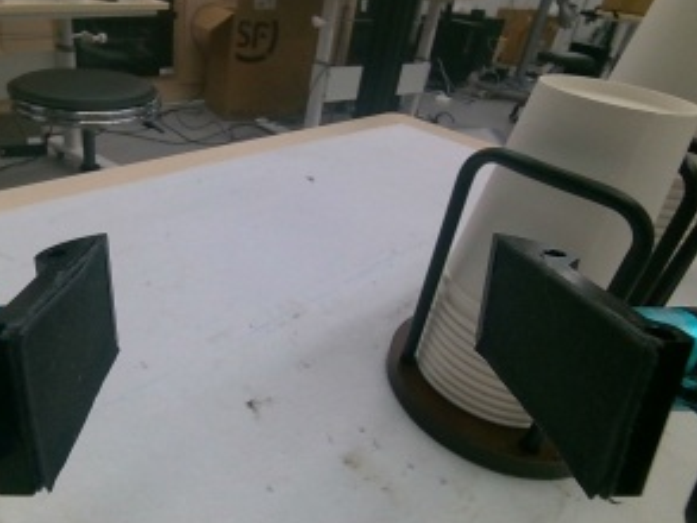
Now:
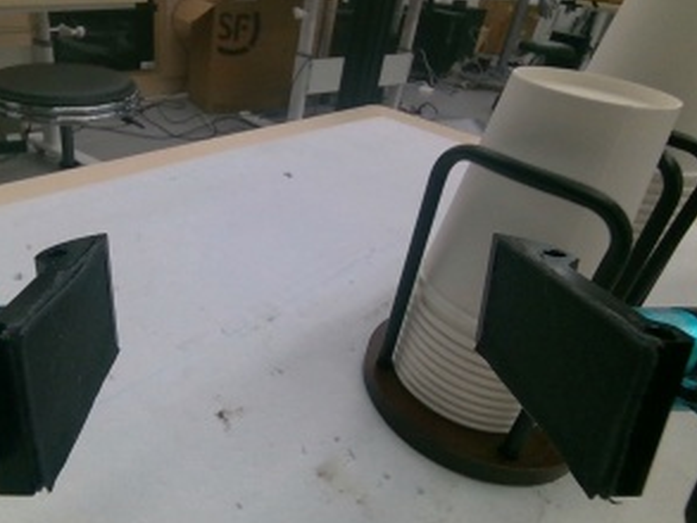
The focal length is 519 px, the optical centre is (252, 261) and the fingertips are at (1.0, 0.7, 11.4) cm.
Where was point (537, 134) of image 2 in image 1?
[563, 138]
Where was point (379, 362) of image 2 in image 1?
[403, 358]
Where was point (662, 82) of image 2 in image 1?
[683, 90]
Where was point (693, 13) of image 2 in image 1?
out of view
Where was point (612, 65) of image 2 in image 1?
[634, 74]
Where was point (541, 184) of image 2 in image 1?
[567, 186]
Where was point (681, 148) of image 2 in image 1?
out of view
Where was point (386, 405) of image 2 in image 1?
[410, 399]
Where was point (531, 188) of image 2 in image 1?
[557, 190]
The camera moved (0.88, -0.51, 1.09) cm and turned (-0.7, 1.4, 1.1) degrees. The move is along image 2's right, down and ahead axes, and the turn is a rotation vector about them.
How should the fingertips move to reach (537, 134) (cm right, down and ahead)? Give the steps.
Same point in image 1: (563, 138)
Lens distortion: small
With the camera's turn undone = (563, 138) rotated by (0.7, -1.4, -1.1) degrees = (544, 127)
Parallax in x = 544 - 537 = 7 px, too small to triangulate
Estimated depth ≈ 17.4 cm
Right of the camera ≈ 9.7 cm
Down from the camera ≈ -4.3 cm
From the fingertips = (right, down, depth) - fingertips = (9.7, -4.3, 17.4) - (1.0, 0.7, 11.4) = (8.7, -5.0, 6.0) cm
If I closed now, would that point be between the fingertips? no
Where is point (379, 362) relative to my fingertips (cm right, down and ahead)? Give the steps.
Same point in image 1: (403, 358)
Lens distortion: small
With the camera's turn undone = (403, 358) rotated by (0.7, -1.4, -1.1) degrees = (391, 348)
Parallax in y = 348 - 362 = -14 px
Pixels from centre = 348 - 261 = 87 px
Depth = (focal length * move down - pixels from centre * move ahead) / parallax = (519 * (-0.51) - 87 * 1.09) / (-14) = (-264.69 - 94.83) / (-14) = -359.52 / (-14) = 25.7 cm
Right of the camera = (x - centre x) * depth / focal length = (379 - 252) * 25.7 / 519 = 6.3 cm
Down from the camera = (y - centre y) * depth / focal length = (362 - 261) * 25.7 / 519 = 5.0 cm
From the fingertips = (right, down, depth) - fingertips = (6.3, 5.0, 25.7) - (1.0, 0.7, 11.4) = (5.3, 4.3, 14.3) cm
If I closed now, would that point be between the fingertips? no
